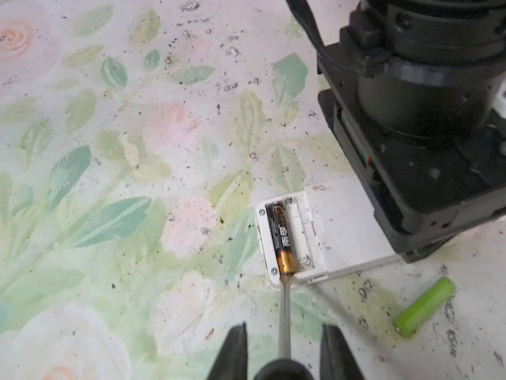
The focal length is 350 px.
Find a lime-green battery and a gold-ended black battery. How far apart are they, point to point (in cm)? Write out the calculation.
Lime-green battery: pixel (425, 306), depth ≈ 20.8 cm
Gold-ended black battery: pixel (284, 245), depth ≈ 21.4 cm
Difference in the image plane ≈ 8.9 cm
Depth difference = 21.4 − 20.8 = 0.6 cm
Total distance = √(difference in the image plane² + depth difference²) = √(8.9² + 0.6²) = 8.9 cm
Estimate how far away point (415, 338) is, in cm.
20.8
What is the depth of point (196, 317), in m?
0.211
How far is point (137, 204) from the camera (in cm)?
24.3
